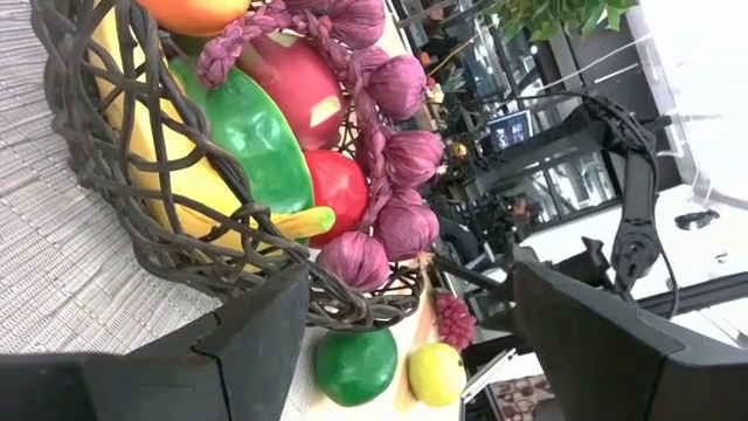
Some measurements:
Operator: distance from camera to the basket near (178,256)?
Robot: Roughly 0.166 meters.
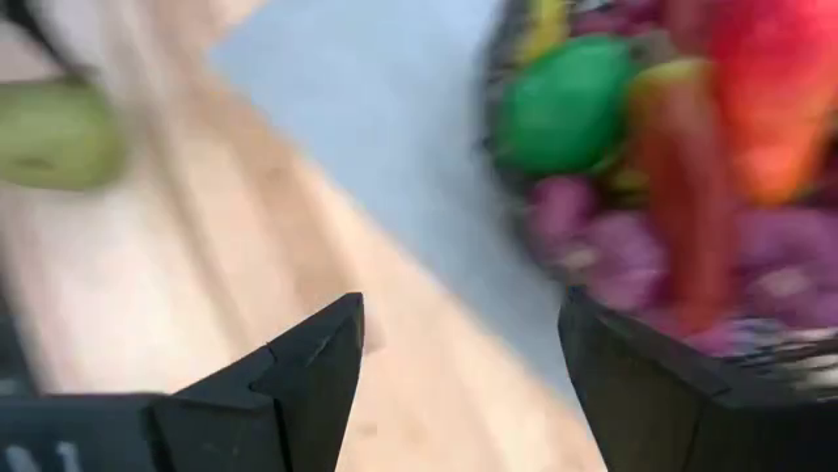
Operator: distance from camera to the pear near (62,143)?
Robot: Roughly 0.279 meters.
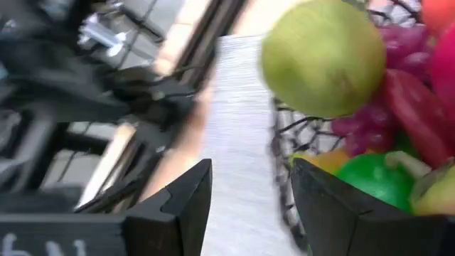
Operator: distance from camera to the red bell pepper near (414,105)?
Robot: Roughly 0.118 meters.
